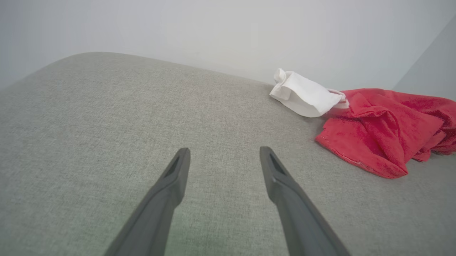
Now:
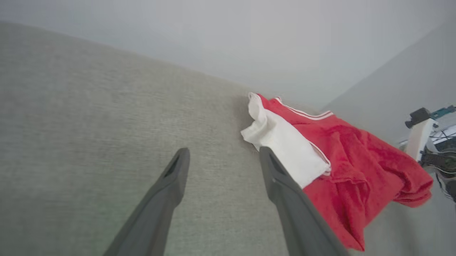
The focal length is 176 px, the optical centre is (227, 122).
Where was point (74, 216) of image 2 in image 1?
[154, 113]
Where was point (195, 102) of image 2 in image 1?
[226, 77]
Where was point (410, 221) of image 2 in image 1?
out of view
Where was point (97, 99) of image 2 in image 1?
[166, 73]
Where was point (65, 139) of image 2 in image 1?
[149, 86]
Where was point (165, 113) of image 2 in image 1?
[206, 80]
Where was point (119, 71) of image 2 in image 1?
[177, 65]
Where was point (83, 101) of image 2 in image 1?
[158, 74]
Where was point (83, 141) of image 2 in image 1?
[159, 87]
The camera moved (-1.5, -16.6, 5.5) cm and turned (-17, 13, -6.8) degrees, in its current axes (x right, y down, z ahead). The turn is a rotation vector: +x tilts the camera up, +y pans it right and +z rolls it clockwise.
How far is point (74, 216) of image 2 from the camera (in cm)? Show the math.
In image 1: (154, 113)
Lens distortion: too large to triangulate
Depth ≈ 13.5 cm
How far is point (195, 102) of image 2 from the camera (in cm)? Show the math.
In image 1: (226, 77)
Lens distortion: small
Without the rotation = (226, 77) rotated by (17, -13, 6.8) degrees = (192, 10)
Shift in y = 10 - 102 = -92 px
Pixels from centre = 10 - 122 = -112 px
Depth = (focal length * move down - pixels from centre * move ahead) / shift = (176 * (-16.6) - (-112) * 5.5) / (-92) = (-2921.6 - (-616)) / (-92) = -2305.6 / (-92) = 25.1 cm
